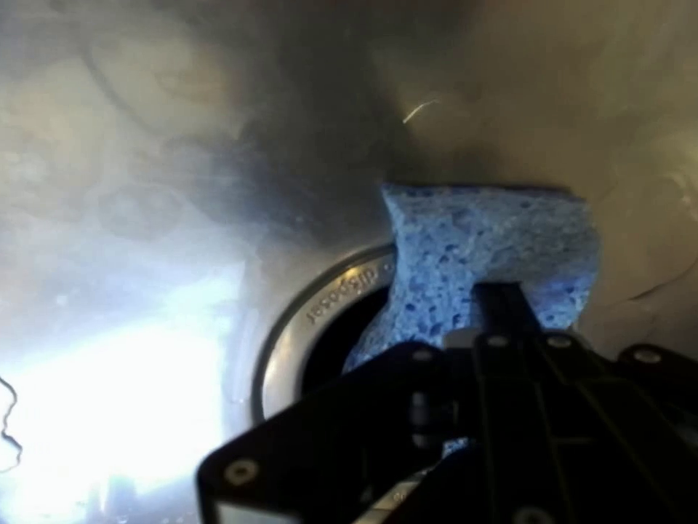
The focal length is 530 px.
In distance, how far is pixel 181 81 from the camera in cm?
13.9

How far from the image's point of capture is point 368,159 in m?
0.154

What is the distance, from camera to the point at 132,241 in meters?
0.154

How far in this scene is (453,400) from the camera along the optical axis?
0.121 metres

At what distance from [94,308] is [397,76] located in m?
0.108

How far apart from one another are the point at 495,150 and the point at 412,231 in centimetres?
3.5

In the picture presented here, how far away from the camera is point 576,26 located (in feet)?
0.474

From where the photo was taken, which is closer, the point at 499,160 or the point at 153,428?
the point at 499,160

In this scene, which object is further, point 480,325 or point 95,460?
point 95,460

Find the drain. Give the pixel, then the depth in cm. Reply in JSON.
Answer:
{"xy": [286, 367], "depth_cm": 18.1}

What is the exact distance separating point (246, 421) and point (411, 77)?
123 mm

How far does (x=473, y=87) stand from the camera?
0.487ft

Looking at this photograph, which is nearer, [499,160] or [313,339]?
[499,160]

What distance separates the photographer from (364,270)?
170 millimetres

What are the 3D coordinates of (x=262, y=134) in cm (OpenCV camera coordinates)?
(-2.3, -3.4, 14.7)

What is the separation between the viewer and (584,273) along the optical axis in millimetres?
168

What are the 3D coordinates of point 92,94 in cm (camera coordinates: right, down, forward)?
(-6.3, -4.1, 13.8)

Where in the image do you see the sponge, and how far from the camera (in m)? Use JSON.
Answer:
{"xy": [438, 248], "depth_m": 0.161}

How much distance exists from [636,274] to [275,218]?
0.126 metres
